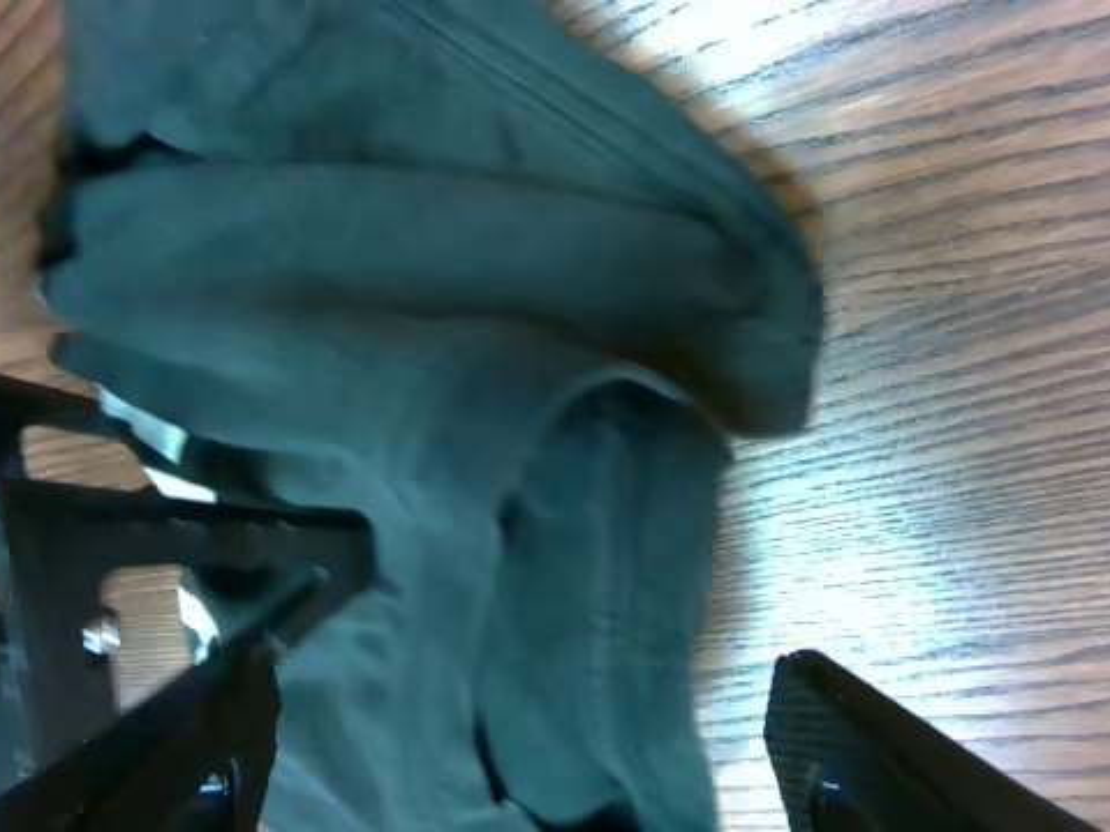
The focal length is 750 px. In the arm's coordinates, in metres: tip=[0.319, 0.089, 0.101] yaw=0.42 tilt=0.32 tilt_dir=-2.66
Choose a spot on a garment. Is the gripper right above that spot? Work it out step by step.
Garment: pixel (422, 269)
Going straight down, the gripper lands at: (652, 391)
Gap right in the picture ≈ -0.061 m
Gap up in the picture ≈ 0.023 m
Picture right, in the arm's axes = (cos(yaw), sin(yaw)) = (cos(0.42), sin(0.42)) = (0.913, 0.408)
Picture up, in the arm's axes = (-sin(yaw), cos(yaw)) = (-0.408, 0.913)
Move = gap right · picture right + gap up · picture up = -0.061 · (0.913, 0.408) + 0.023 · (-0.408, 0.913) = (-0.065, -0.004) m
New position = tip + move = (0.319, 0.089) + (-0.065, -0.004) = (0.254, 0.085) m
Distance to move = √((-0.065)² + (-0.004)²) = 0.065 m
Lined up (within 0.02 m)? 0.065 ≥ 0.02, so no
